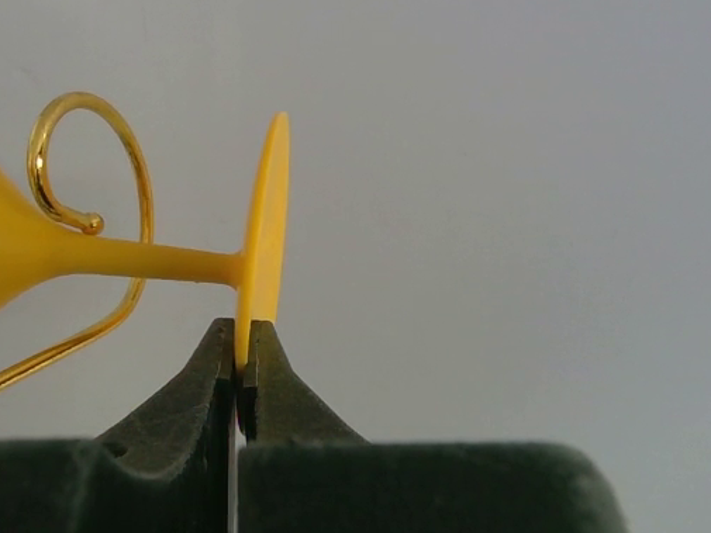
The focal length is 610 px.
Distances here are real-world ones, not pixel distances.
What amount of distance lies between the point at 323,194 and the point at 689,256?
0.491 ft

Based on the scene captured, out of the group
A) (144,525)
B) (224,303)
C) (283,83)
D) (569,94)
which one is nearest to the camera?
(144,525)

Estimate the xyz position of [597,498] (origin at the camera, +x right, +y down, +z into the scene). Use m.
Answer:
(0.012, 0.012, 0.033)

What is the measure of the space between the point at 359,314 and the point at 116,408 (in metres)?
0.147

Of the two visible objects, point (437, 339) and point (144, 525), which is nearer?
point (144, 525)

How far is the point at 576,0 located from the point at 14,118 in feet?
0.905

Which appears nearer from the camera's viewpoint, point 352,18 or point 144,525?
point 144,525

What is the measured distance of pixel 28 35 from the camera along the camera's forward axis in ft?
0.981

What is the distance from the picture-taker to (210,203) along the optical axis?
291 mm

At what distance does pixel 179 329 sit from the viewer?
309mm

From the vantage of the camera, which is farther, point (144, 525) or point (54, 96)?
point (54, 96)

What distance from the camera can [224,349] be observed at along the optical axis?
117 millimetres

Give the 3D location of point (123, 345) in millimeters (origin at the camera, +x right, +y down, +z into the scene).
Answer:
(-124, 42, 313)

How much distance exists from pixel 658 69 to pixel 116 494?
0.270m

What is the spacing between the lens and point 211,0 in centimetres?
28.3

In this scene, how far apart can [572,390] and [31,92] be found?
30.0 centimetres

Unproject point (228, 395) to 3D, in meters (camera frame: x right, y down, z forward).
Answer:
(-0.020, 0.021, 0.096)

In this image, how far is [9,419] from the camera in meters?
0.329

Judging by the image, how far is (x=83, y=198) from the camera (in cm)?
30.4

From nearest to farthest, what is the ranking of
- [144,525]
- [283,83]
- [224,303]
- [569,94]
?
[144,525], [569,94], [283,83], [224,303]

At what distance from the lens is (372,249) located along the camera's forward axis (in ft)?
0.919

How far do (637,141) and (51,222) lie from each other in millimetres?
223

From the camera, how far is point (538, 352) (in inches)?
10.71
